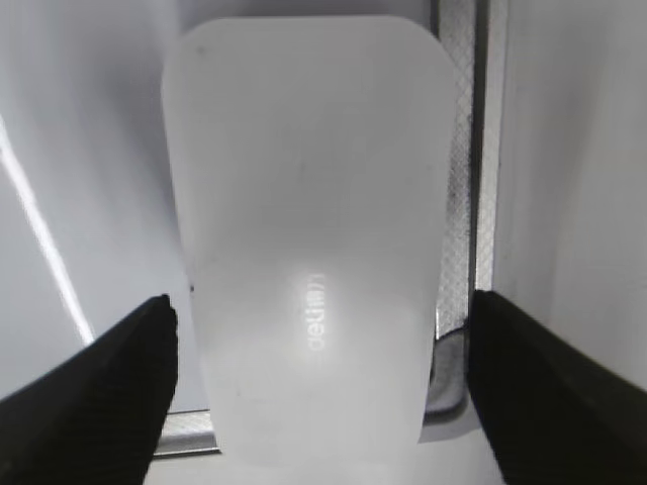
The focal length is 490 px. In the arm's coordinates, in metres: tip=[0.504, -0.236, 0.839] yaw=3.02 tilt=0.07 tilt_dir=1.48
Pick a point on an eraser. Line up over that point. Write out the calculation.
Eraser: pixel (314, 244)
Spot straight below the gripper: (320, 318)
Offset right in the image ≈ -0.002 m
Offset up in the image ≈ 0.021 m
Image right, in the arm's axes = (cos(yaw), sin(yaw)) = (cos(3.02), sin(3.02)) = (-0.993, 0.121)
Image up, in the arm's axes = (-sin(yaw), cos(yaw)) = (-0.121, -0.993)
Move = offset right * image right + offset up * image up = -0.002 * (-0.993, 0.121) + 0.021 * (-0.121, -0.993) = (-0.001, -0.021) m
New position = tip + move = (0.504, -0.236) + (-0.001, -0.021) = (0.503, -0.257) m
Length of the move = sqrt((-0.001)^2 + (-0.021)^2) = 0.021 m
Lined up to begin with (within 0.02 m)? 0.021 >= 0.02, so no
